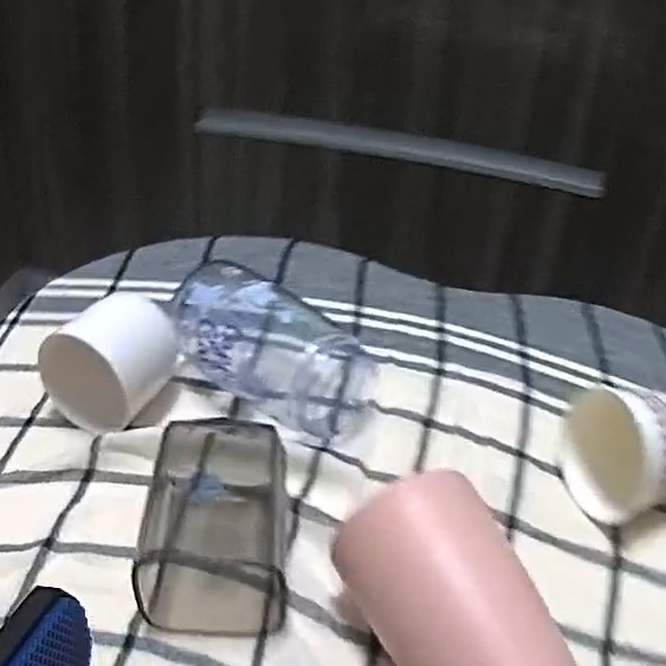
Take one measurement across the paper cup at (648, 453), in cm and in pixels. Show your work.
True span: about 6.1 cm
Opposite edges: (645, 509), (653, 393)
Span in pixels = sqrt((653 - 645)^2 + (509 - 393)^2) = 116 px
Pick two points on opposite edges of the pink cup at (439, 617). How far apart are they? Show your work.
True span: about 6.6 cm
Opposite edges: (386, 650), (523, 568)
Span in pixels = sqrt((523 - 386)^2 + (650 - 568)^2) = 160 px
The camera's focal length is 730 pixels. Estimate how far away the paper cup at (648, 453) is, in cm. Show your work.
Distance = focal length * true span / span in pixels = 730 * 6.1 / 116 = 38.4 cm
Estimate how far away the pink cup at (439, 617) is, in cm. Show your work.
Distance = focal length * true span / span in pixels = 730 * 6.6 / 160 = 30.1 cm
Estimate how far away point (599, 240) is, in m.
0.997
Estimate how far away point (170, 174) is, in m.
1.068
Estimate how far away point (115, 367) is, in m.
0.366
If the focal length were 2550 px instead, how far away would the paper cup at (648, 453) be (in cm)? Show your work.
Distance = focal length * true span / span in pixels = 2550 * 6.1 / 116 = 134.1 cm
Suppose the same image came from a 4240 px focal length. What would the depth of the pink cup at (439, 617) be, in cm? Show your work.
Distance = focal length * true span / span in pixels = 4240 * 6.6 / 160 = 174.9 cm
